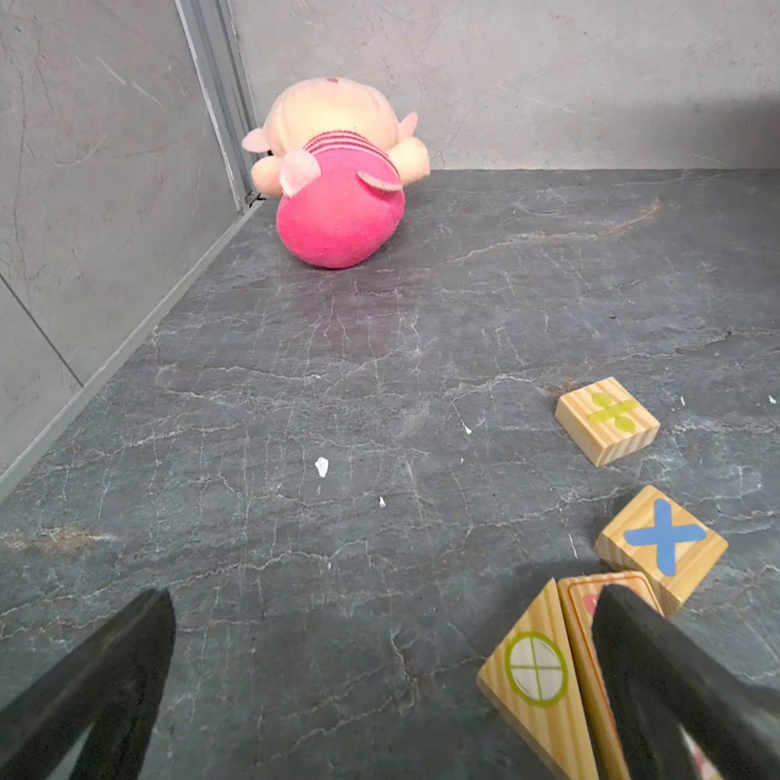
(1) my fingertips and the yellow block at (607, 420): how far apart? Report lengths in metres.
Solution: 0.138 metres
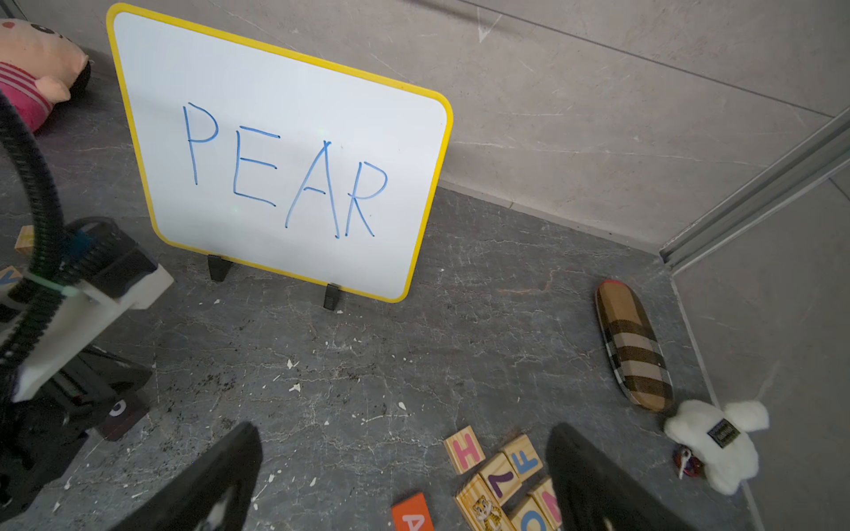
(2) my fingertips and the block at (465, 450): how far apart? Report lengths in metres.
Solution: 0.234 metres
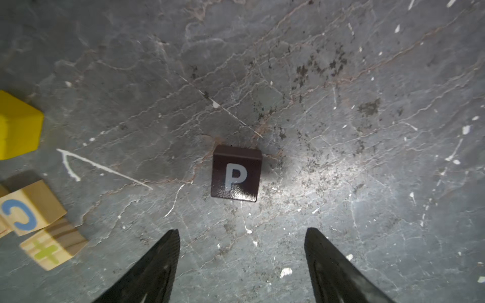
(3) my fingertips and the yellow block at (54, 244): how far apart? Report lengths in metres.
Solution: 0.145 metres
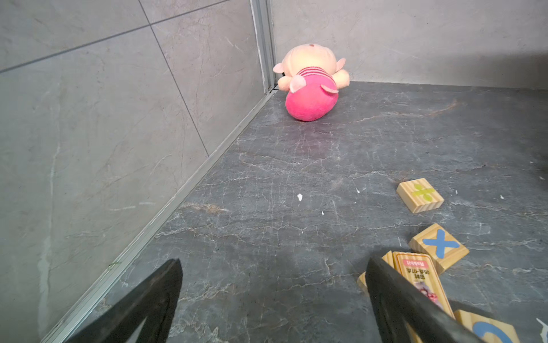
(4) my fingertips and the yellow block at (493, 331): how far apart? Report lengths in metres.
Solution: 0.161 metres
